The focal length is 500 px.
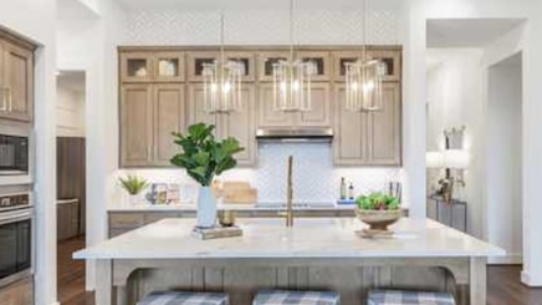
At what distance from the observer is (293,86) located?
343cm

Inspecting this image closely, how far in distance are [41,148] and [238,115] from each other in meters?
2.22

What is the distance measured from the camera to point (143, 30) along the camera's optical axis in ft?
20.7

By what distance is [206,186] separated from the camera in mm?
3083

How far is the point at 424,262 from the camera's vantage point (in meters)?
2.57

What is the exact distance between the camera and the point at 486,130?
257 inches

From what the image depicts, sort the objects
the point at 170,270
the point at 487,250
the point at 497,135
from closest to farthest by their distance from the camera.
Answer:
1. the point at 487,250
2. the point at 170,270
3. the point at 497,135

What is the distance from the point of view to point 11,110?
3976mm

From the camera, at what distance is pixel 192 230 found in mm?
3299

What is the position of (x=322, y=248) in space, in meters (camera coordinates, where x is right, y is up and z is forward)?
(0.27, -0.50, 2.62)

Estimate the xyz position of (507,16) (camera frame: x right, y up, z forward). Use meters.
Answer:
(2.59, 1.48, 5.34)

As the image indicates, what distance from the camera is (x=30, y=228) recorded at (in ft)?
13.6

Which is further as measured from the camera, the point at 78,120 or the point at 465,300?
the point at 78,120

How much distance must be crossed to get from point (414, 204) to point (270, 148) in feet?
6.09

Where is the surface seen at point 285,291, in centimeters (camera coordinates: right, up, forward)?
(8, -76, 271)

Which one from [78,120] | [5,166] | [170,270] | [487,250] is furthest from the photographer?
[78,120]

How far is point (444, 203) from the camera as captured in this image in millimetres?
7781

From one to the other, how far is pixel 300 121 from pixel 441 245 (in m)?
3.30

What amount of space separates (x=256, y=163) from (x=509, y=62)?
3.44 metres

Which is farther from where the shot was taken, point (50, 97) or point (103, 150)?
point (103, 150)

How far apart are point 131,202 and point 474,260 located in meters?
4.43

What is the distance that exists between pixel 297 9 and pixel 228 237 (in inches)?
149

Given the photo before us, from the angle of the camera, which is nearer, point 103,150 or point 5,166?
point 5,166
